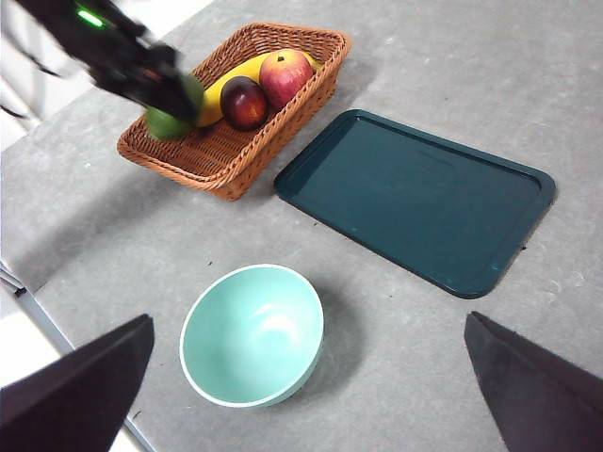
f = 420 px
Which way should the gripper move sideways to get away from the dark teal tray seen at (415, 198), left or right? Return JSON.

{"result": "left"}

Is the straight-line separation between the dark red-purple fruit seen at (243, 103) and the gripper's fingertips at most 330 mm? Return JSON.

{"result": false}

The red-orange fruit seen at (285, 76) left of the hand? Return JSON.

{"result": true}

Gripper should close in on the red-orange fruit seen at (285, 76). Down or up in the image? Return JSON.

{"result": "up"}

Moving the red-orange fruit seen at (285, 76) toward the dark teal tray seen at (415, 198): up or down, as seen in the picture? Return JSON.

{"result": "down"}

